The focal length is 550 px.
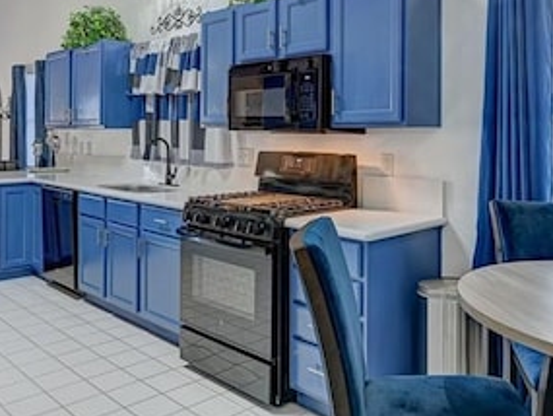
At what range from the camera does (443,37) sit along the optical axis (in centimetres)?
276

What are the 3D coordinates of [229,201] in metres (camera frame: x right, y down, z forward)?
(-0.26, -0.05, 3.09)

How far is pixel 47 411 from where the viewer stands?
278cm

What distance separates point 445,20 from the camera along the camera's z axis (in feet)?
9.02

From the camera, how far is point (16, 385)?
119 inches

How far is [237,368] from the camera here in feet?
9.64

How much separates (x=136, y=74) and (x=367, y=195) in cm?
242

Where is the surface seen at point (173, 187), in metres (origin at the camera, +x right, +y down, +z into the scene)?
(-0.80, -0.18, 4.30)

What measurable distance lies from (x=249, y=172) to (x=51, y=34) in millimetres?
3588

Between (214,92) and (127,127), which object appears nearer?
(214,92)

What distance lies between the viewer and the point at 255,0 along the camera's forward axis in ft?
10.4

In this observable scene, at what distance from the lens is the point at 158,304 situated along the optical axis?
3.59 metres

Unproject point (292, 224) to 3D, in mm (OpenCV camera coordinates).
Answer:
(72, 65, 2662)

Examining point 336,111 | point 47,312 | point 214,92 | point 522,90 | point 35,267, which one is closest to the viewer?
point 522,90

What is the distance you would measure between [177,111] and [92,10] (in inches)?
64.5

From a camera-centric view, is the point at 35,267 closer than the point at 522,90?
No

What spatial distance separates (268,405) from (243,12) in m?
2.17

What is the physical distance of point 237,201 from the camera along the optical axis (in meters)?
3.10

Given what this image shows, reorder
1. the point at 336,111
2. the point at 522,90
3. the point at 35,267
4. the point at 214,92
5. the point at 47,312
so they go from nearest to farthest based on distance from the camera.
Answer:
the point at 522,90 < the point at 336,111 < the point at 214,92 < the point at 47,312 < the point at 35,267

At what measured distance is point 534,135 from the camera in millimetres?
2396

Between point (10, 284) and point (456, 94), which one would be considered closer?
point (456, 94)

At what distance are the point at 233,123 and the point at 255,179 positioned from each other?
1.82 feet

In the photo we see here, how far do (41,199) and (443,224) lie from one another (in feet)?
11.7
